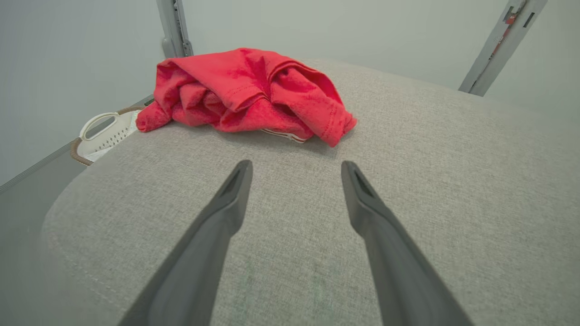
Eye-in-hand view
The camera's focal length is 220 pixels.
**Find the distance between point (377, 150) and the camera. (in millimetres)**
The depth is 235 millimetres.

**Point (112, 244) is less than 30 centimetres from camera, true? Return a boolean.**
True

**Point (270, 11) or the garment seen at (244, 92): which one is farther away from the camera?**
Point (270, 11) is the farther one.

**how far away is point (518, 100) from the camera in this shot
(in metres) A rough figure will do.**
0.61 metres from the camera.

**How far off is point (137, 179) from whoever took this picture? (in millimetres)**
Its depth is about 193 millimetres.

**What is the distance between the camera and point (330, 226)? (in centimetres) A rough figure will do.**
17 centimetres.

